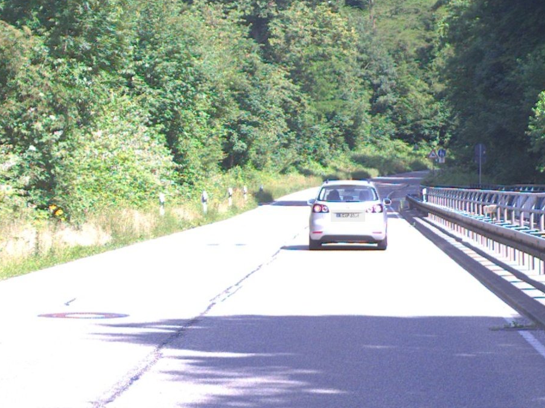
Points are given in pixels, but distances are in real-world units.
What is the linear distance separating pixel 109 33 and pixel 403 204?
24.9 ft

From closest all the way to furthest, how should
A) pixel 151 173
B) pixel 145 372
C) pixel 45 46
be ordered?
pixel 145 372, pixel 45 46, pixel 151 173

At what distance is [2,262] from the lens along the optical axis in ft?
107

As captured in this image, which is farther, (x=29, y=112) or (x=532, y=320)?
(x=29, y=112)

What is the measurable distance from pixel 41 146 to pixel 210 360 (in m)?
30.1

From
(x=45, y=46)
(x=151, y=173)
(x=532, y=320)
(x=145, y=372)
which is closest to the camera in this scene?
(x=145, y=372)

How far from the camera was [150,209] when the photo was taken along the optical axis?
54.3 m

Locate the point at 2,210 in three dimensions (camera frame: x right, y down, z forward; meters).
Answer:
(-4.74, 0.11, 36.56)

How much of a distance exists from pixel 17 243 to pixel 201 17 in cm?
4479

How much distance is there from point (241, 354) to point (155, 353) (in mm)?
672

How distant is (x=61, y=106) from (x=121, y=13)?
2502 mm

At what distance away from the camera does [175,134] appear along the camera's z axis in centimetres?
7512

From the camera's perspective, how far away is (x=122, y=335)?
18.2 metres

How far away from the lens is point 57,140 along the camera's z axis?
45239mm

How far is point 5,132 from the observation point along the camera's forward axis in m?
43.2

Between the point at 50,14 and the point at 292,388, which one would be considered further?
the point at 50,14

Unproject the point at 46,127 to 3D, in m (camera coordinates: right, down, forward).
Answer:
(-4.92, -1.66, 45.31)

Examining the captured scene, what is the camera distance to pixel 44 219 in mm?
43663

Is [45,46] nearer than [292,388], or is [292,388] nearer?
[292,388]

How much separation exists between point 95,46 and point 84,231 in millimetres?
4778

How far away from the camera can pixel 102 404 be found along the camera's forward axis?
12.5 meters

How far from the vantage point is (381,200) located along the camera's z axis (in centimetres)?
4434

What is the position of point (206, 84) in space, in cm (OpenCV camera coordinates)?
(-254, -455, 7948)
